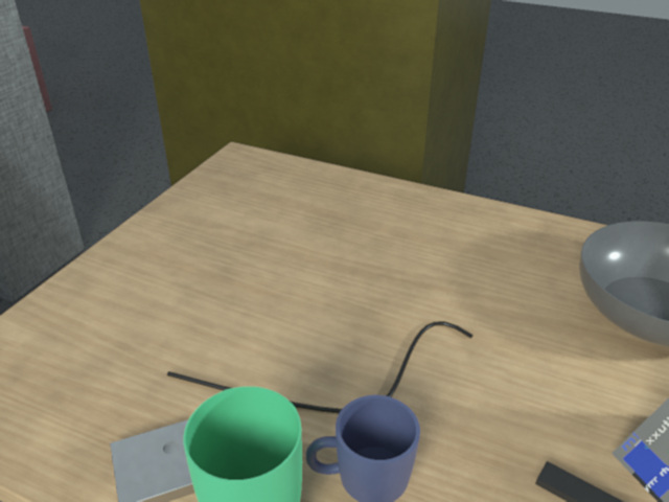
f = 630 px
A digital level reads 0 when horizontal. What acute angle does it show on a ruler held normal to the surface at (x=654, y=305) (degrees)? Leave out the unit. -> 90
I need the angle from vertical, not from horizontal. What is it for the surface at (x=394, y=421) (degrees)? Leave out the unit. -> 3
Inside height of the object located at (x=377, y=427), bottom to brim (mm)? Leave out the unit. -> 68
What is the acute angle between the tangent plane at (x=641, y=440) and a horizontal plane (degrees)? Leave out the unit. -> 48
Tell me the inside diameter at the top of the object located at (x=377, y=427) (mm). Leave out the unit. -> 69
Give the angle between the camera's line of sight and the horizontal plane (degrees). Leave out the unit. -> 36
